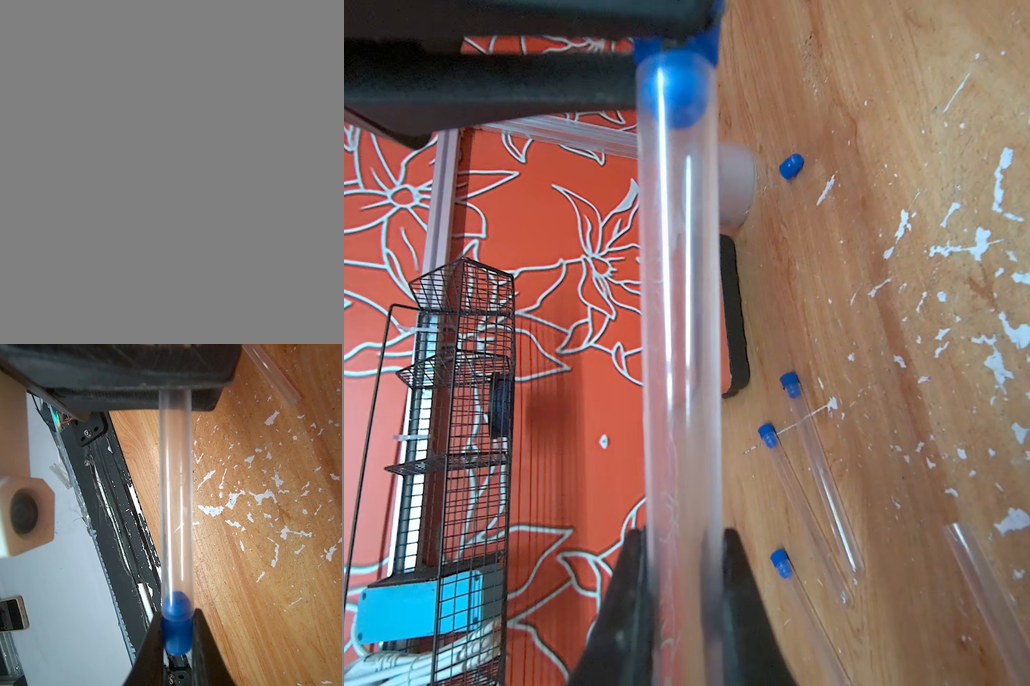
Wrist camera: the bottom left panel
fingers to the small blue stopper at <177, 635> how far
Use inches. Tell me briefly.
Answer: Measured at the fingertips, my distance to the small blue stopper at <177, 635> is 0.6 inches.
